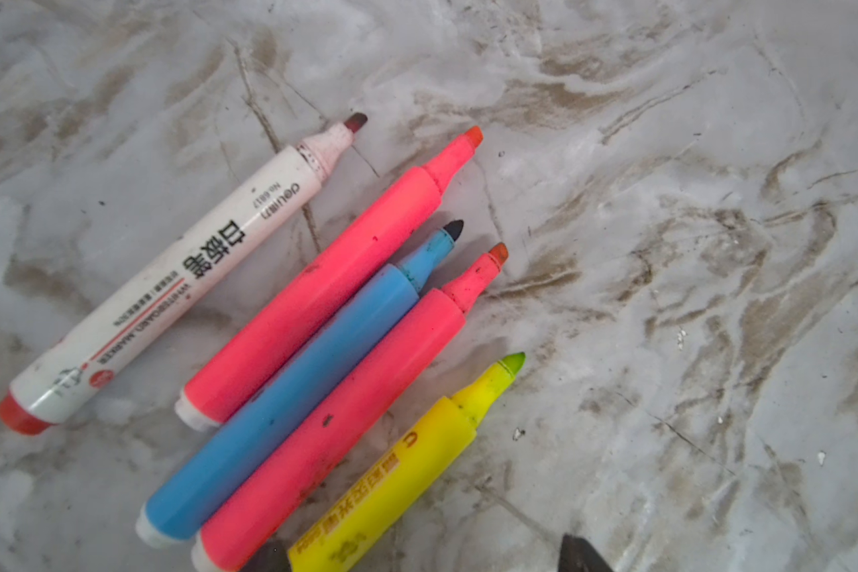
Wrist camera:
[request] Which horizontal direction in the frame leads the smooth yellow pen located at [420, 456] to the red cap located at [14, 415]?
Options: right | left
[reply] left
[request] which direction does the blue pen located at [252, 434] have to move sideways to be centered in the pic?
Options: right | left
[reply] right
